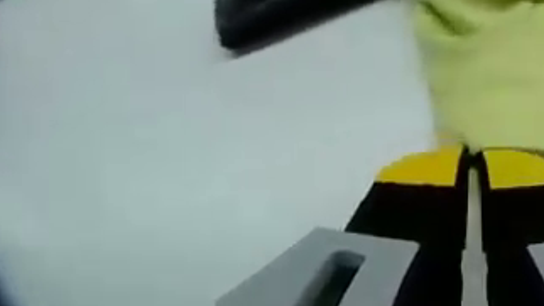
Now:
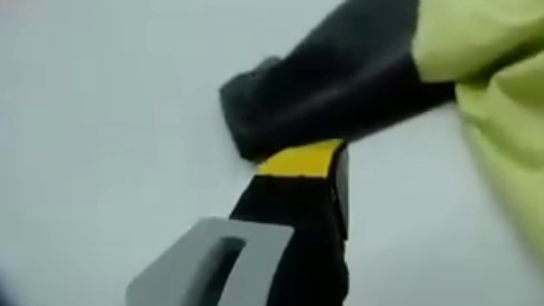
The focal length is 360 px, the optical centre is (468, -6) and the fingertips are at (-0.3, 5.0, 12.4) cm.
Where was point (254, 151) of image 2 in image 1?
[234, 41]
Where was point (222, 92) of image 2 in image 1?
[215, 2]
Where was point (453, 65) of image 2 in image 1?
out of view
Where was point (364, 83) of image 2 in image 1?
out of view
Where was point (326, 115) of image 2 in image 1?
[290, 7]
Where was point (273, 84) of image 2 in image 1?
out of view
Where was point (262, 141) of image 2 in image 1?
[239, 31]
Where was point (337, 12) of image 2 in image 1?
out of view
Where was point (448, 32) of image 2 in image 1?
out of view
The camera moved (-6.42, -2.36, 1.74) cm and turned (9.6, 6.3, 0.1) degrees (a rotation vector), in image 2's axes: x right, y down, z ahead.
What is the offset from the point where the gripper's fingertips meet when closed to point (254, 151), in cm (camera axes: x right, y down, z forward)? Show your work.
In image 1: (234, 41)
Lens distortion: too large to triangulate
Depth ≈ 16.0 cm
Right of the camera ≈ -11.9 cm
Down from the camera ≈ 8.7 cm
Offset = (right, down, depth) - fingertips = (-11.9, 8.7, 16.0) - (-0.3, 5.0, 12.4) = (-11.6, 3.7, 3.6) cm
Between the fingers? no
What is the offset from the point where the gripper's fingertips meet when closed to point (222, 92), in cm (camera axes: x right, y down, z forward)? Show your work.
In image 1: (215, 2)
Lens distortion: too large to triangulate
Depth ≈ 18.7 cm
Right of the camera ≈ -16.0 cm
Down from the camera ≈ 6.3 cm
Offset = (right, down, depth) - fingertips = (-16.0, 6.3, 18.7) - (-0.3, 5.0, 12.4) = (-15.7, 1.3, 6.3) cm
Between the fingers? no
